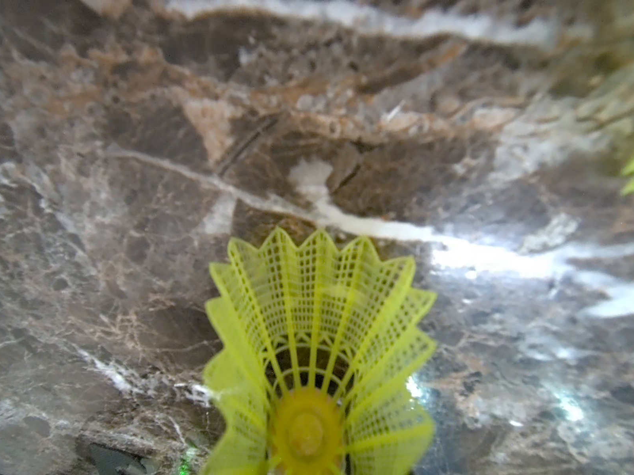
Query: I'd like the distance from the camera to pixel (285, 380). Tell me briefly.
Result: Roughly 8.7 centimeters.
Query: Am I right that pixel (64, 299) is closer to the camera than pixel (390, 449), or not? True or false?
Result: False.
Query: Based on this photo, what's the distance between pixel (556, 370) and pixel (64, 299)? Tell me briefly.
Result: Somewhere around 17.0 centimeters.
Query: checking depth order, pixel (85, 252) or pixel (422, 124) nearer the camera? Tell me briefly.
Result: Pixel (422, 124) is closest.
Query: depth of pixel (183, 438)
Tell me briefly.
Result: Close to 12.4 centimeters.
